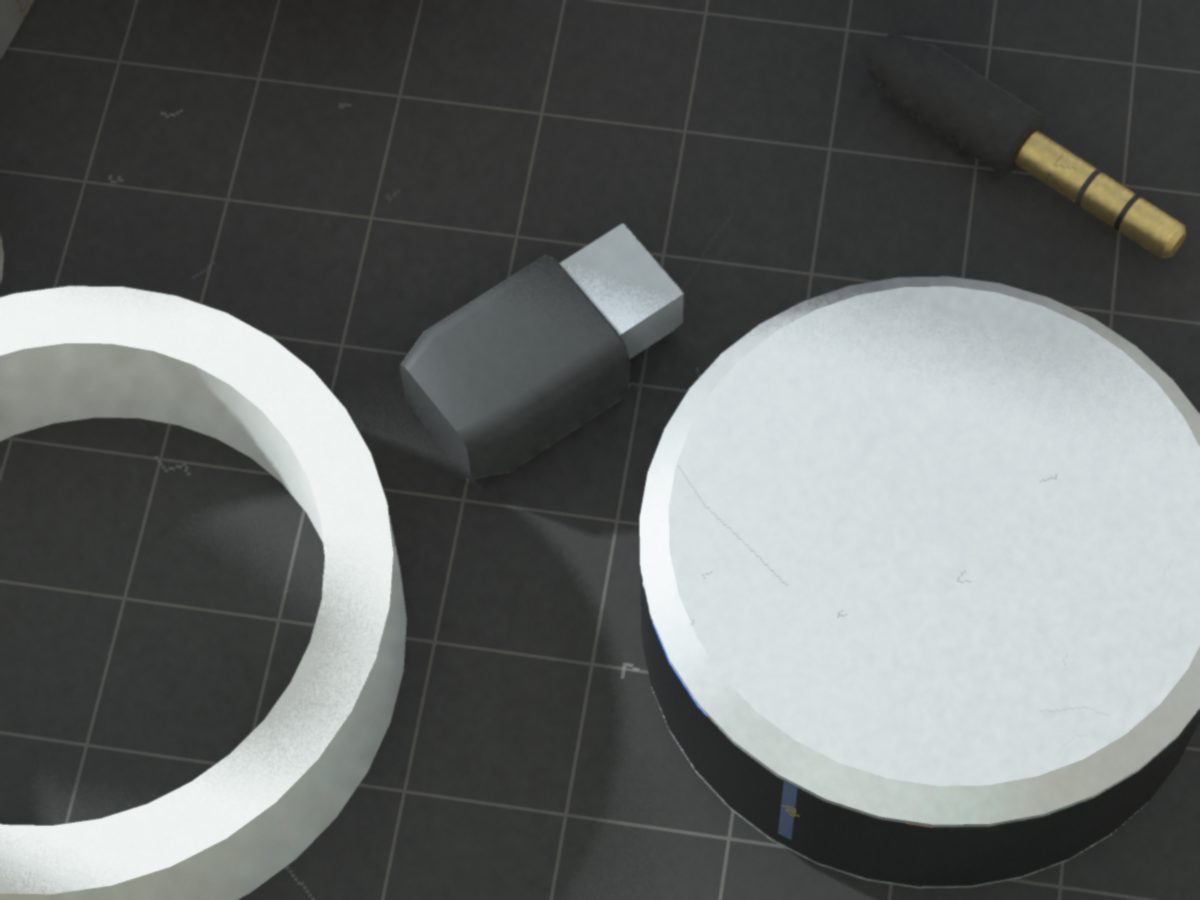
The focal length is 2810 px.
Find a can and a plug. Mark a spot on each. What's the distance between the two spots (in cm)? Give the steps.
Can: pixel (928, 580), depth ≈ 38.7 cm
Plug: pixel (539, 353), depth ≈ 42.4 cm
Offset in the image plane ≈ 6.3 cm
Depth offset = 42.4 - 38.7 = 3.7 cm
Total distance = √(offset in the image plane² + depth offset²) = √(6.3² + 3.7²) = 7.3 cm
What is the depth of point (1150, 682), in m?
0.379
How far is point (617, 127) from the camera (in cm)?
46.3
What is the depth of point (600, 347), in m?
0.425
